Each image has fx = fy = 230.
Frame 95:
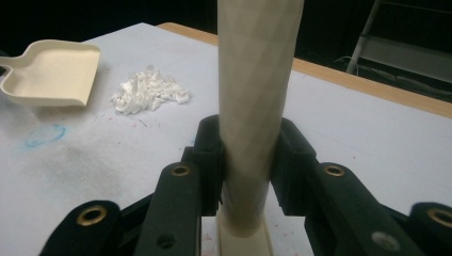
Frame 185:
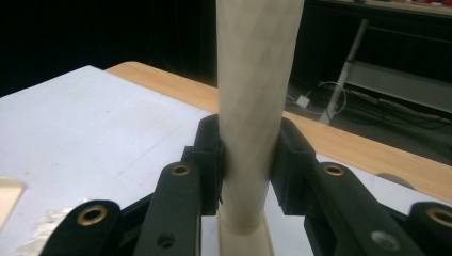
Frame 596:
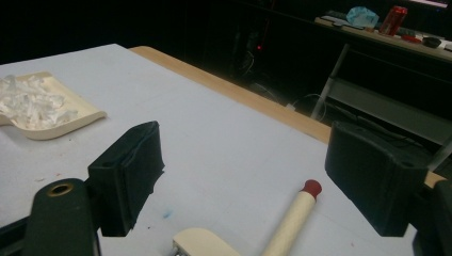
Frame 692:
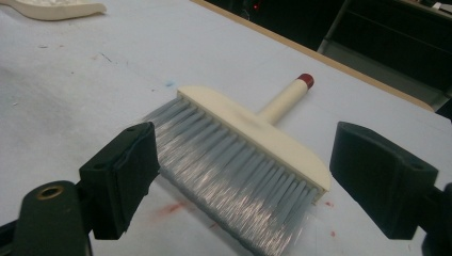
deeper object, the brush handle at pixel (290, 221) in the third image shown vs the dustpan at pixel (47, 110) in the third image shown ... The dustpan
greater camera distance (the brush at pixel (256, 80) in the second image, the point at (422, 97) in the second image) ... The point at (422, 97) in the second image
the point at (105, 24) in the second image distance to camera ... 96.9cm
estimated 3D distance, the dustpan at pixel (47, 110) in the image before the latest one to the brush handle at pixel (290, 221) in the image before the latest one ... 34.7cm
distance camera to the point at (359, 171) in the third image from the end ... 26.8cm
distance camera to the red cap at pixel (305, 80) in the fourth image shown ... 30.0cm
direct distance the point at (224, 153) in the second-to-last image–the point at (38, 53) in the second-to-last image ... 89.9cm
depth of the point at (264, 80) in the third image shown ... 208.2cm
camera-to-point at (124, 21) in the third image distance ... 109.1cm
